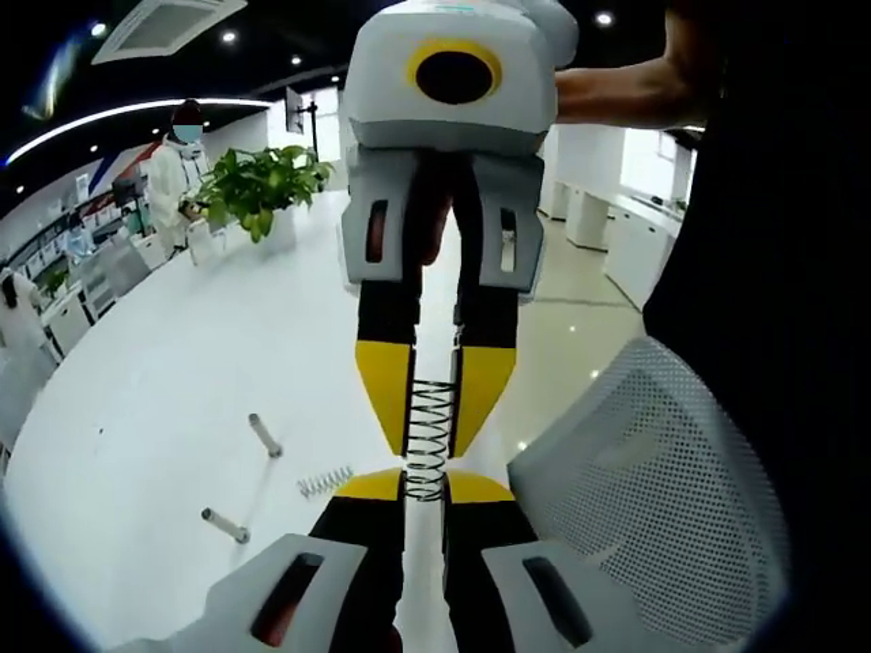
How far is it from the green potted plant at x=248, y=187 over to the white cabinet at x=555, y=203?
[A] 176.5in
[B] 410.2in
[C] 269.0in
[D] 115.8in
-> A
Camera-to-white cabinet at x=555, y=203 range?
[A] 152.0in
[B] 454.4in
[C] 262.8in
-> A
